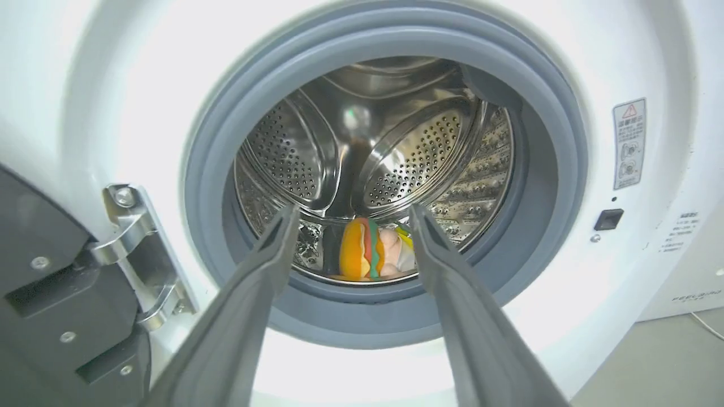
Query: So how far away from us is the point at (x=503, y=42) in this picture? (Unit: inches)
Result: The camera is 6.7 inches from the point at (x=503, y=42).
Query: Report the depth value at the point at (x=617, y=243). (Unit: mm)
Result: I'd estimate 268 millimeters.
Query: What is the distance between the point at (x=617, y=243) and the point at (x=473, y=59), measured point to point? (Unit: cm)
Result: The distance is about 25.0 centimeters.
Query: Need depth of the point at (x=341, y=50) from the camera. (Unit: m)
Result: About 0.167 meters from the camera.
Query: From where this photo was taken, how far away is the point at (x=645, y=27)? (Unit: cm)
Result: The camera is 16.8 centimeters from the point at (x=645, y=27).
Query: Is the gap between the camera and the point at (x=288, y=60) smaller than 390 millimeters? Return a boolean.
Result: True
